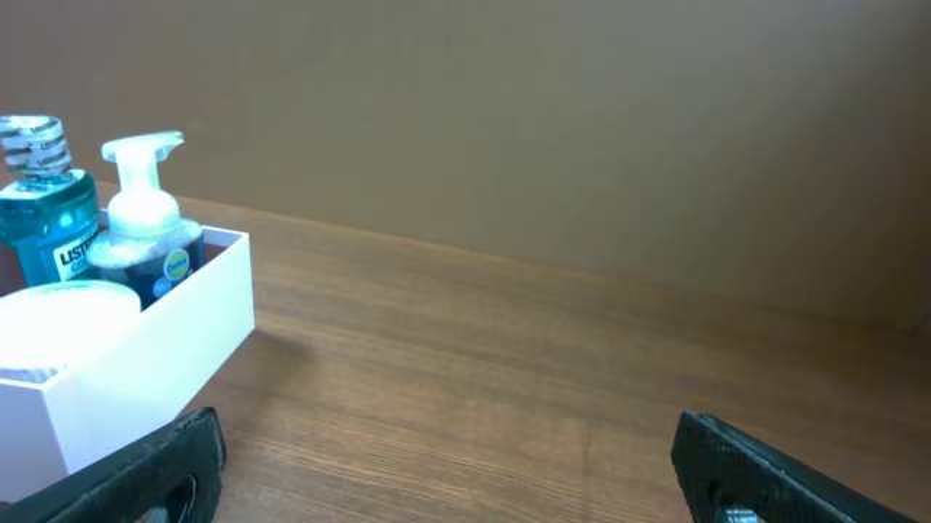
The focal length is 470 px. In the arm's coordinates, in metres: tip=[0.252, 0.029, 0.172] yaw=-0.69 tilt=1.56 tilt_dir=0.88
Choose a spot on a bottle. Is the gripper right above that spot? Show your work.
Bottle: at (147, 252)
Where the gripper would land: below the picture
Offset right in the picture ~ -0.200 m
Offset up in the picture ~ 0.215 m
Picture right, in the arm's axes = (cos(yaw), sin(yaw)) = (cos(-0.69), sin(-0.69)) = (0.771, -0.637)
Picture up, in the arm's axes = (-sin(yaw), cos(yaw)) = (0.637, 0.771)
Move = offset right * picture right + offset up * picture up = -0.200 * (0.771, -0.637) + 0.215 * (0.637, 0.771) = (-0.017, 0.293) m
Target = tip + move = (0.252, 0.029) + (-0.017, 0.293) = (0.235, 0.322) m
Length of the move = sqrt((-0.017)**2 + 0.293**2) = 0.293 m
Lined up (within 0.02 m)? 0.293 >= 0.02, so no
